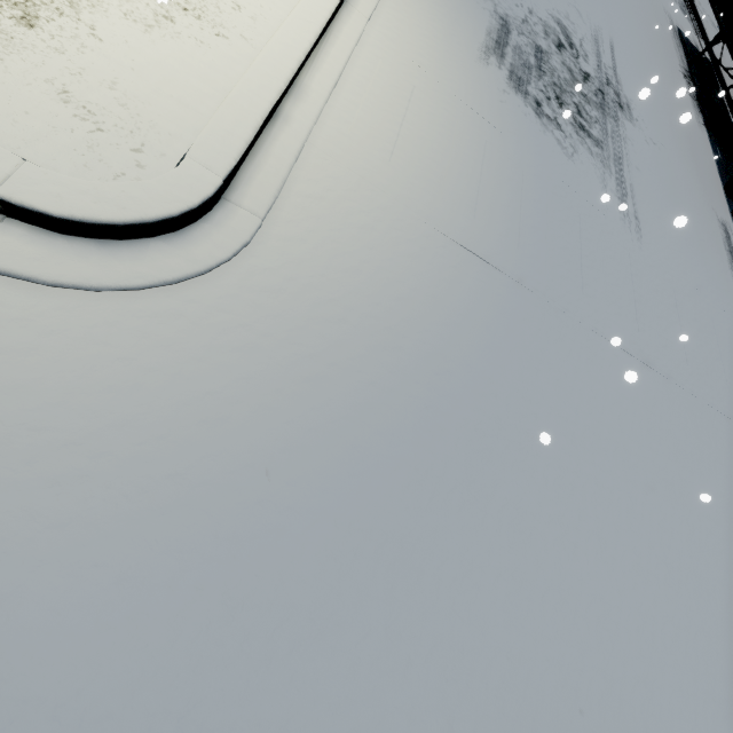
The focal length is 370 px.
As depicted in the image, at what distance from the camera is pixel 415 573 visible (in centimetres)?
310

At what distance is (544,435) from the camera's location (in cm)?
413

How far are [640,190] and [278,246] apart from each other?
9.12m

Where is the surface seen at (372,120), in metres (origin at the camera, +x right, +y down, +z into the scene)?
(0.08, -3.18, 4.74)

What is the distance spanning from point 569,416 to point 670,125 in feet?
41.2

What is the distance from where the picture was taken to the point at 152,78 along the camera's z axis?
10.3 feet

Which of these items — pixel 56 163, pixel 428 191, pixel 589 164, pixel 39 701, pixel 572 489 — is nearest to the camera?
pixel 39 701

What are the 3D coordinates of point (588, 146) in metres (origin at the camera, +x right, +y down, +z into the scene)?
(4.72, -4.70, 7.81)

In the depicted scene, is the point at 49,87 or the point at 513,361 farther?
the point at 513,361

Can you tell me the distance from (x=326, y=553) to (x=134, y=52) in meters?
4.47

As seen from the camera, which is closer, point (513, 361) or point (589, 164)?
point (513, 361)

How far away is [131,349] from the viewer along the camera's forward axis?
8.71 feet

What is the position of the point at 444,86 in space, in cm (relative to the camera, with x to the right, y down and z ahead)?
(126, -449, 588)

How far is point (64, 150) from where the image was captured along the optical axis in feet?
8.59

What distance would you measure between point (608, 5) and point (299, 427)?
18.5 meters

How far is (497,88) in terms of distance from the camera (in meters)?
6.71

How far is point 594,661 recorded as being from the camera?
3656mm

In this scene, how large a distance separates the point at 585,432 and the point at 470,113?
17.2 feet

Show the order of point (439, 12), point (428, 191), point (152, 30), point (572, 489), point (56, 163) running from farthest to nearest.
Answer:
1. point (439, 12)
2. point (428, 191)
3. point (572, 489)
4. point (152, 30)
5. point (56, 163)

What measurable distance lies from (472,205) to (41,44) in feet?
15.2

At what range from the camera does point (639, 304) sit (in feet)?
21.5

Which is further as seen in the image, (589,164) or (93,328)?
(589,164)

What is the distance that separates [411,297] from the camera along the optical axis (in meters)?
4.08
